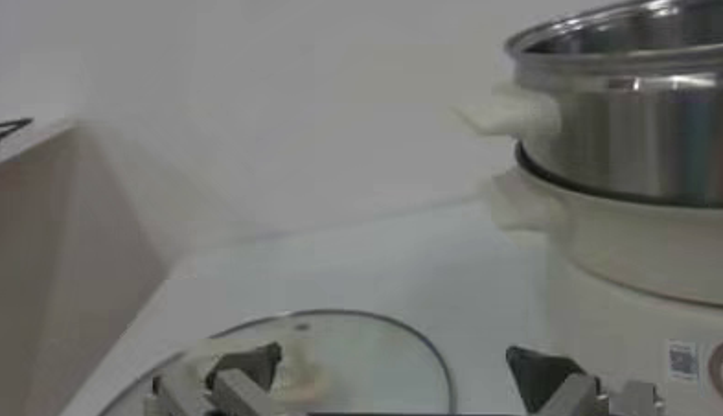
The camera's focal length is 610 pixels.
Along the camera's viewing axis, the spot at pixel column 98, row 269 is 82.5 cm out.
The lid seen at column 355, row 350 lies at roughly 50.0 cm from the camera.
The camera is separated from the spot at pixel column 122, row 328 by 85.7 cm.
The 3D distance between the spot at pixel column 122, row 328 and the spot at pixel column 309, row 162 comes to 36.9 cm.
